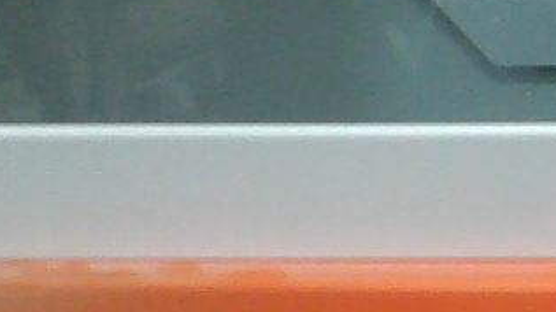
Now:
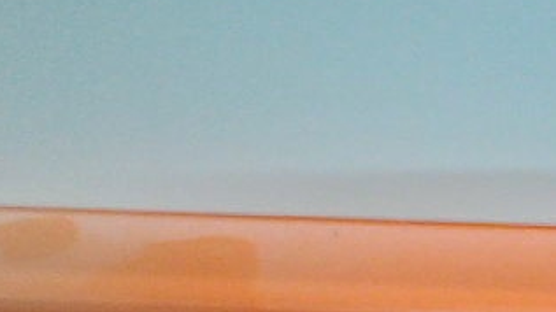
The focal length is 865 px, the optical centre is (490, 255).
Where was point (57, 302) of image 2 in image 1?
[221, 268]
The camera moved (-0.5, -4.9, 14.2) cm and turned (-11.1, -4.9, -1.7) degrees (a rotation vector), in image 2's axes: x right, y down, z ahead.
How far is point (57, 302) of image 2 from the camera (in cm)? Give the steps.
Match in image 1: (221, 268)
Lens distortion: small
With the camera's turn undone = (221, 268) rotated by (11.1, 4.9, 1.7) degrees = (299, 93)
Disparity in x = 299 − 57 = 242 px
Pixels from centre = 299 − 490 = -191 px
Depth = (focal length × move right − pixels from centre × move ahead) ÷ disparity = (865 × (-0.5) − (-191) × 14.2) ÷ 242 = (-432.5 − (-2712.2)) ÷ 242 = 2279.7 ÷ 242 = 9.4 cm
